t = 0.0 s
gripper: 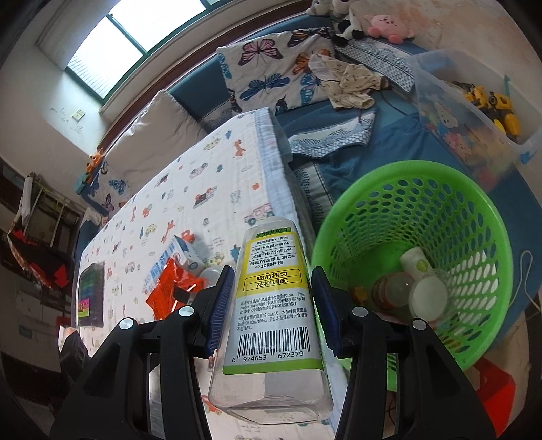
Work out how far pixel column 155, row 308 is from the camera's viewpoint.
23.6cm
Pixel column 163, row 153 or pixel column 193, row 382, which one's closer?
pixel column 193, row 382
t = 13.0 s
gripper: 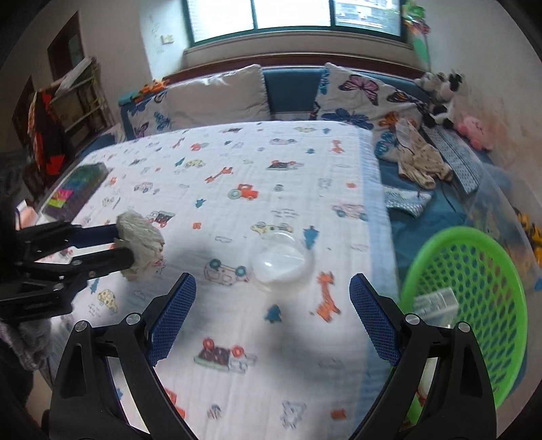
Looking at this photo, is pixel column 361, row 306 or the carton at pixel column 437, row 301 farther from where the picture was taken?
the carton at pixel column 437, row 301
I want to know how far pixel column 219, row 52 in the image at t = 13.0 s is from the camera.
139.7cm
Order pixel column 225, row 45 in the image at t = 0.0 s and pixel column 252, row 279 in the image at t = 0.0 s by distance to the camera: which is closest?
pixel column 252, row 279 in the image at t = 0.0 s
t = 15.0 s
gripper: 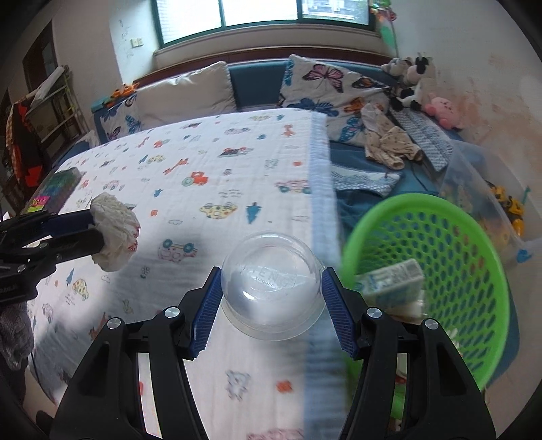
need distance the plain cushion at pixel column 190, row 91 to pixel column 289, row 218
108.0cm
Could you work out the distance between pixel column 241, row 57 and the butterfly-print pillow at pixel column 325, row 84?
69.1cm
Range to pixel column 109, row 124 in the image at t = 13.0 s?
144.2cm
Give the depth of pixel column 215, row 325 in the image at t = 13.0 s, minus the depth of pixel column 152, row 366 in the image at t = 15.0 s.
13.3cm
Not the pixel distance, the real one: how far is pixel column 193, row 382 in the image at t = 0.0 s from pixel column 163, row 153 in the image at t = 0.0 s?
120.4cm
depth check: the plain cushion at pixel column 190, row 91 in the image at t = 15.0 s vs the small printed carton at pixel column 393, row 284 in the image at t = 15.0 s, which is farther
the plain cushion
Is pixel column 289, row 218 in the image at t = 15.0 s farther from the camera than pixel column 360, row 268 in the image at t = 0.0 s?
no
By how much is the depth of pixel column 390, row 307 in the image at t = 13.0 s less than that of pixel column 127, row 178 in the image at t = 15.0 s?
26.6cm
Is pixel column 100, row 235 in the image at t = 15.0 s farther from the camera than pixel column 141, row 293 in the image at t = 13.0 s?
no
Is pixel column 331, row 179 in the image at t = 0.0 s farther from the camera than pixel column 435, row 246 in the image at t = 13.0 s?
yes
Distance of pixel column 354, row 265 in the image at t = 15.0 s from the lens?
17.3cm
